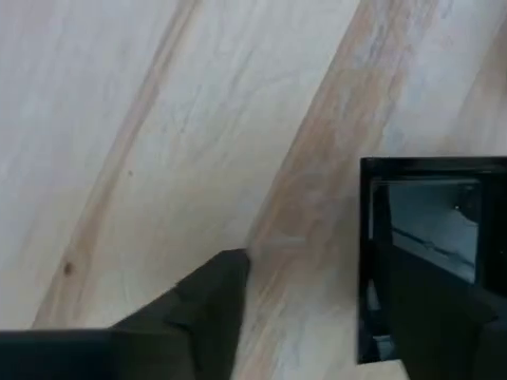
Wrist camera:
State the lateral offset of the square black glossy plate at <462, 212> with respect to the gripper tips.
4.7 cm to the right

